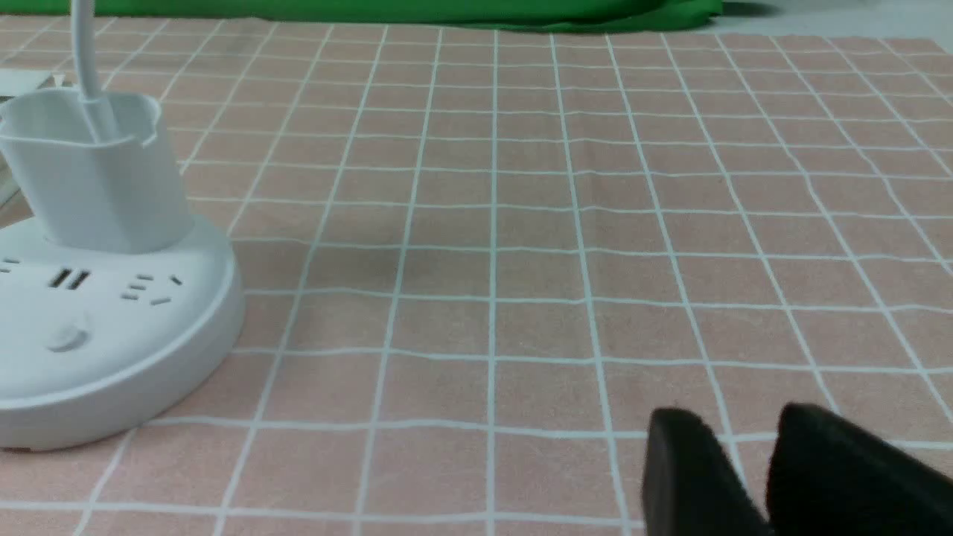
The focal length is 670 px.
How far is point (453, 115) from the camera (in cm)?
48.9
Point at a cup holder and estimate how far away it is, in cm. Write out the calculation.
Position in the image: (92, 171)
Endpoints: (69, 88), (116, 252)
Apparent size = √((116 - 69)² + (252 - 88)²) = 171 px
Actual size ≈ 7.5 cm
Distance = focal length × actual size / apparent size = 670 × 7.5 / 171 = 29.4 cm
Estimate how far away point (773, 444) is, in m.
0.278
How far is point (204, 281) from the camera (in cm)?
29.8
